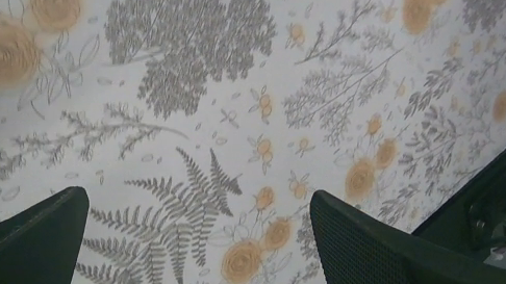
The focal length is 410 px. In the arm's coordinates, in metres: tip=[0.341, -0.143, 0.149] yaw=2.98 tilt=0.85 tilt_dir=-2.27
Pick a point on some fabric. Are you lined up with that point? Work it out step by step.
Fabric: pixel (203, 60)
Where the gripper would land if lowered vertically: (93, 145)
Gap right in the picture ≈ 0.078 m
Gap up in the picture ≈ 0.053 m
Picture right, in the arm's axes = (cos(yaw), sin(yaw)) = (cos(2.98), sin(2.98)) = (-0.987, 0.161)
Picture up, in the arm's axes = (-sin(yaw), cos(yaw)) = (-0.161, -0.987)
Move = gap right * picture right + gap up * picture up = 0.078 * (-0.987, 0.161) + 0.053 * (-0.161, -0.987) = (-0.086, -0.040) m
Target = tip + move = (0.341, -0.143) + (-0.086, -0.040) = (0.255, -0.183) m
Length of the move = sqrt((-0.086)^2 + (-0.040)^2) = 0.095 m
Lined up (within 0.02 m)? 0.095 >= 0.02, so no
